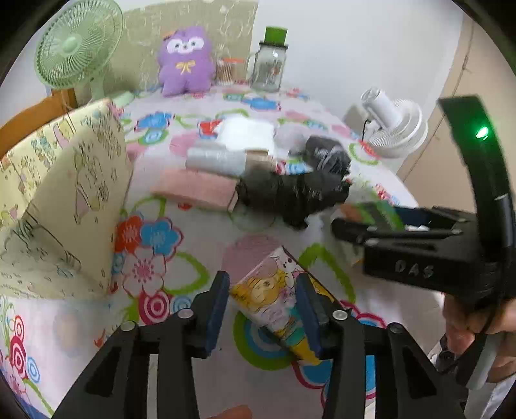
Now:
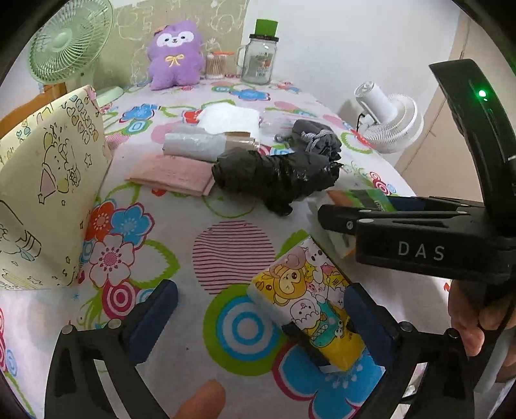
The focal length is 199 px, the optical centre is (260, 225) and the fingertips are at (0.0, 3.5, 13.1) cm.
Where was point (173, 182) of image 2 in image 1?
[199, 197]
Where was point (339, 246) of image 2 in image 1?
[349, 255]
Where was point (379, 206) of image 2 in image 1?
[384, 219]
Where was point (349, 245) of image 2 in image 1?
[357, 254]
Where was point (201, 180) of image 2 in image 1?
[225, 196]
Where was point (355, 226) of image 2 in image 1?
[363, 242]
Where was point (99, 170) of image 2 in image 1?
[123, 183]
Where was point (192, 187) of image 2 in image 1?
[216, 203]
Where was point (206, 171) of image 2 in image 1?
[229, 187]
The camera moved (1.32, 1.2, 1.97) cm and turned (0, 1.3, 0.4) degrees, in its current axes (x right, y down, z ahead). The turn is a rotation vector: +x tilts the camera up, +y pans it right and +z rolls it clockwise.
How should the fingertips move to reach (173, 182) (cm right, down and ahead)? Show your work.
In image 1: (199, 197)
Lens distortion: too large to triangulate
Depth by eye ≈ 15.6 cm
Right of the camera ≈ -7.4 cm
Down from the camera ≈ -3.7 cm
From the fingertips = (right, down, depth) - fingertips = (-7.4, -3.7, 15.6) - (0.0, 3.5, 13.1) = (-7.4, -7.2, 2.5) cm
Would closing now pinch that exact spot? no
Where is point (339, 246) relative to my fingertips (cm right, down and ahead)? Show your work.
In image 1: (349, 255)
Lens distortion: too large to triangulate
Depth by eye ≈ 13.8 cm
Right of the camera ≈ 5.9 cm
Down from the camera ≈ 1.6 cm
From the fingertips = (right, down, depth) - fingertips = (5.9, 1.6, 13.8) - (0.0, 3.5, 13.1) = (5.9, -1.9, 0.7) cm
Would closing now pinch that exact spot? no
